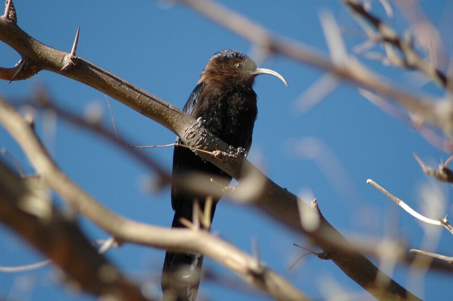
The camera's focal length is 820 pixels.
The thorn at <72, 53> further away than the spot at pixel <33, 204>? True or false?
True.
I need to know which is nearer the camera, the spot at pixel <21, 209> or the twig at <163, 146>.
spot at pixel <21, 209>
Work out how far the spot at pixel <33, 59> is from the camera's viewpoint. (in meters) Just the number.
0.718
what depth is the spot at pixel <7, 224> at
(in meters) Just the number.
0.433
